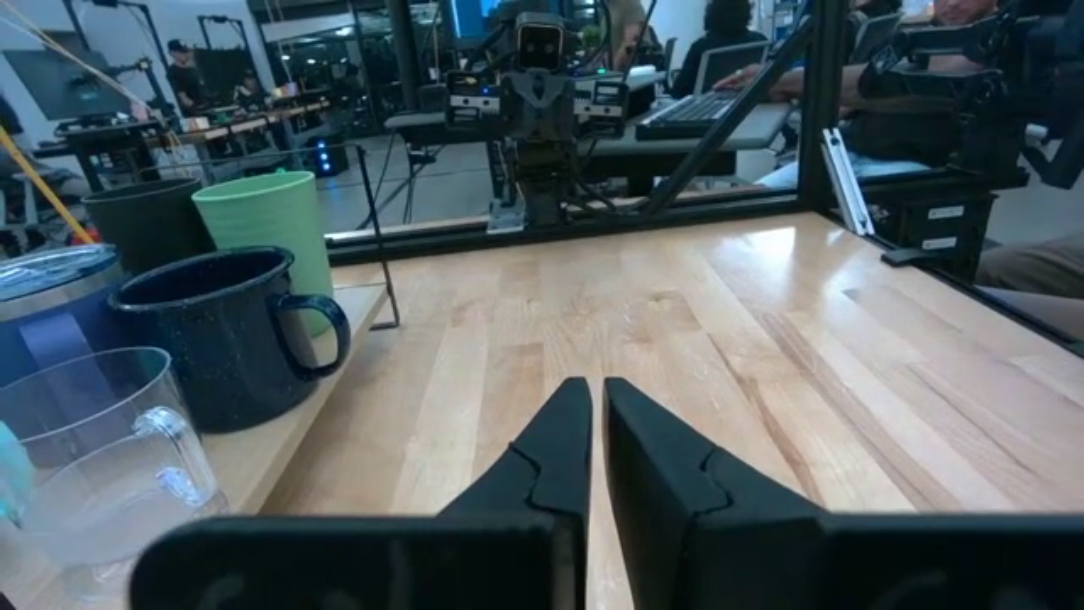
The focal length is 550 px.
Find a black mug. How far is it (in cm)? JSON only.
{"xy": [209, 307], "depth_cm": 29.3}
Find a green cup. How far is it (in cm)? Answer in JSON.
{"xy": [258, 210], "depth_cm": 37.8}
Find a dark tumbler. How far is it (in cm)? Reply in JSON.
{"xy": [144, 214], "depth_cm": 38.1}
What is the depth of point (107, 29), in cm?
376.6
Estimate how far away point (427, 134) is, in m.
1.189
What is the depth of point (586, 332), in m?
0.492
